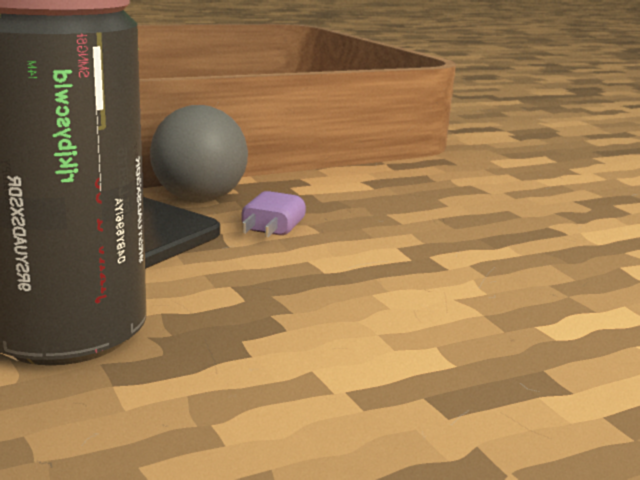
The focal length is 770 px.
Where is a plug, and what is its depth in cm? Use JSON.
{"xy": [273, 213], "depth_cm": 41.0}
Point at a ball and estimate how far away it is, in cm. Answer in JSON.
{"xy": [199, 153], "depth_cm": 42.4}
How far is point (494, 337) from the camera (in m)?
0.322
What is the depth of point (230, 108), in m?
0.487
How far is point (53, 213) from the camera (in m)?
0.256
